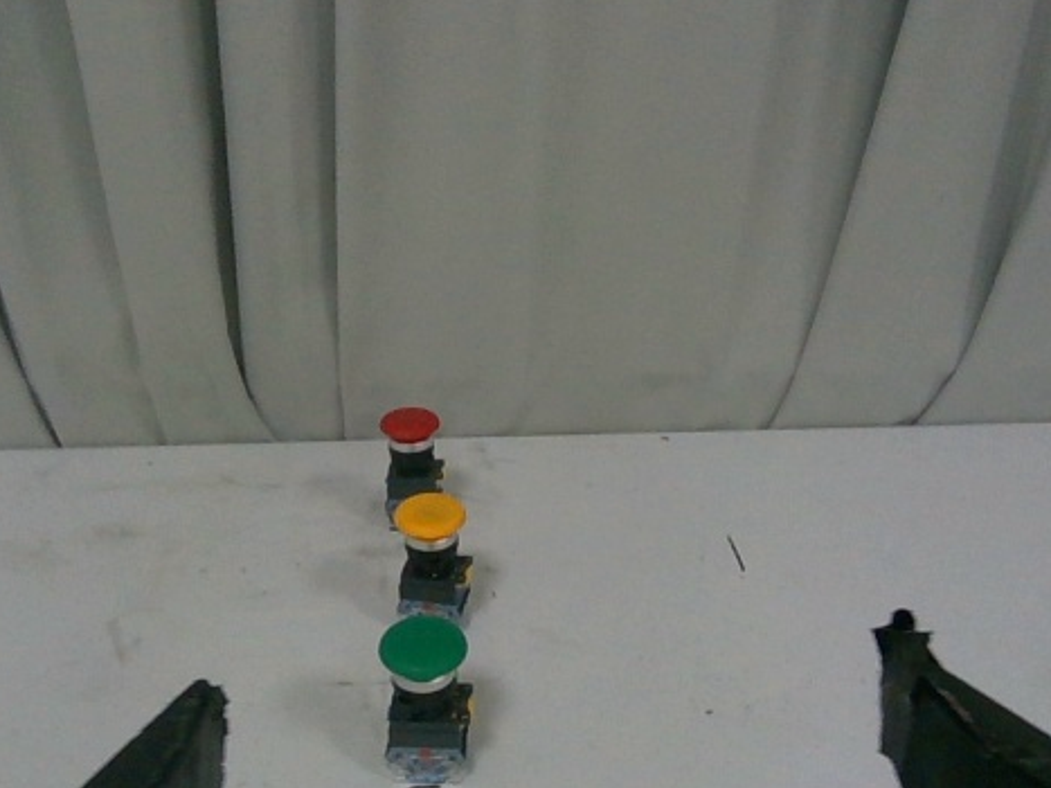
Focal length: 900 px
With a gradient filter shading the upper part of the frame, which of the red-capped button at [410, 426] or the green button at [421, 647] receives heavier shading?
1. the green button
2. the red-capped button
2.

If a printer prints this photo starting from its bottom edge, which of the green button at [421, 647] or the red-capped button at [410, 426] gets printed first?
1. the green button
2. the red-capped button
1.

